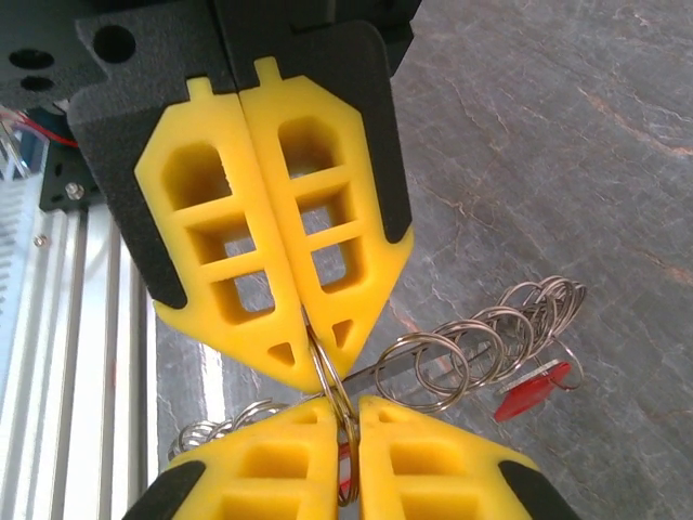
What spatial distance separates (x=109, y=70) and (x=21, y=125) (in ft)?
1.54

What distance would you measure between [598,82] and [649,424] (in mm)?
288

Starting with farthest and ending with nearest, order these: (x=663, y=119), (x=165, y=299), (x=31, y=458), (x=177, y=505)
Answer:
(x=663, y=119), (x=31, y=458), (x=165, y=299), (x=177, y=505)

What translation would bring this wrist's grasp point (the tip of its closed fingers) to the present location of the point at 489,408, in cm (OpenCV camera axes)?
(8.3, 5.6, 16.0)

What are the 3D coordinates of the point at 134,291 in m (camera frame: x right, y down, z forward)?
(-0.165, 0.027, 0.322)

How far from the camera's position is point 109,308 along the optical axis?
1.040 ft

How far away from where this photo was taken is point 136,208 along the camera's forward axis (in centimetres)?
7.3

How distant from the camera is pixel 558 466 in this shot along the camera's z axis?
0.23 metres

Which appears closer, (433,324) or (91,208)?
(433,324)

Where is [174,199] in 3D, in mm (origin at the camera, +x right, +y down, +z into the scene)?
(-32, -10, 76)

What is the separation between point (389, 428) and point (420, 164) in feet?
0.99

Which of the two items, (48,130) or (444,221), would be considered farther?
(48,130)

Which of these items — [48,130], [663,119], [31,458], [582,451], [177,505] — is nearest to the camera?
[177,505]

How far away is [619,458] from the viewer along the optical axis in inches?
9.19

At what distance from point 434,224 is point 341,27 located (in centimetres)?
25.6

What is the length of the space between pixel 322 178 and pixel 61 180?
1.284 ft

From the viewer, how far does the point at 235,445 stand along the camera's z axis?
0.226 feet

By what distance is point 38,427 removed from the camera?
0.910 feet

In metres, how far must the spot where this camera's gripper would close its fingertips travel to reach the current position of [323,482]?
0.03

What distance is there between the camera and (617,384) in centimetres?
25.2

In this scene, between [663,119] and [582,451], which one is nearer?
[582,451]

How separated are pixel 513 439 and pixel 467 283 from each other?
10.2 centimetres

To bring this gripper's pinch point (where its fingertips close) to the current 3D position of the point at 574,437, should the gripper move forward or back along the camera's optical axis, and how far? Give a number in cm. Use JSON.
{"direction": "forward", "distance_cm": 14.8}

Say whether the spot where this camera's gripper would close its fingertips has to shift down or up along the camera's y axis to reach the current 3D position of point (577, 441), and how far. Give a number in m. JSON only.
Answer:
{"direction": "down", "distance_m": 0.071}

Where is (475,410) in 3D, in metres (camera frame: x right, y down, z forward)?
(0.075, 0.092, 0.254)

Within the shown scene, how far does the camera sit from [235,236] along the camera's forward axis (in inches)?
3.54

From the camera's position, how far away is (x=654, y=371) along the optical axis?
0.25 m
